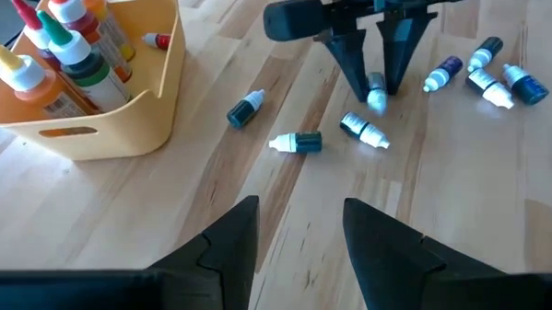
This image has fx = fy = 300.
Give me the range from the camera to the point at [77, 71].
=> 26.3 cm
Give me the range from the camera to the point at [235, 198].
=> 27.2 cm
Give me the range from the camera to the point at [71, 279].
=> 3.5 cm
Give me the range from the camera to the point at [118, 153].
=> 28.8 cm
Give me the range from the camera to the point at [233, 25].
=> 39.9 cm
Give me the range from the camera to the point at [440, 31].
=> 35.6 cm
